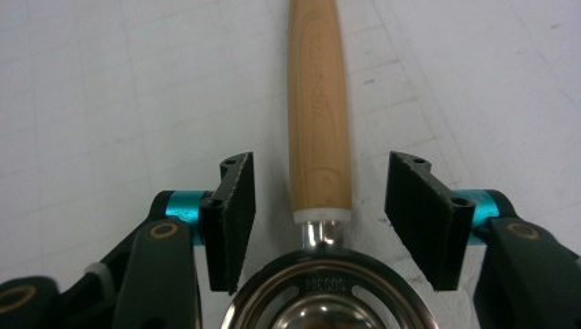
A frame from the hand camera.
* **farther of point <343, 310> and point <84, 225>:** point <84, 225>
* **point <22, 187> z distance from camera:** 12.8 centimeters
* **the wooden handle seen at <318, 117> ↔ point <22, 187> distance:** 13.1 centimeters
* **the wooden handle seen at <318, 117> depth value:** 10.9 centimeters
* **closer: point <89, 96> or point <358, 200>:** point <358, 200>
